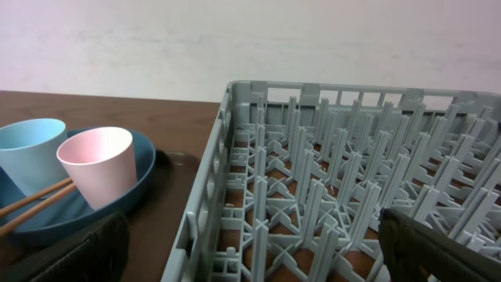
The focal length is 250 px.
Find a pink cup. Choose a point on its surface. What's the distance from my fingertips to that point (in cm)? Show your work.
Where the fingertips would meet: pixel (247, 233), depth: about 9.5 cm
Pink cup: pixel (96, 153), depth: about 31.0 cm
Ahead = object depth - fingertip depth = 31.0 - 9.5 = 21.5 cm
Right of the fingertips: about -18.6 cm
Down from the fingertips: about -1.9 cm
Straight-line distance = sqrt(ahead^2 + right^2 + down^2) = sqrt(21.5^2 + (-18.6)^2 + (-1.9)^2) = 28.5 cm
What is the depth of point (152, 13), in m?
0.52
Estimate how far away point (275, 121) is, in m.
0.46
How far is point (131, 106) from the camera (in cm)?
58.4
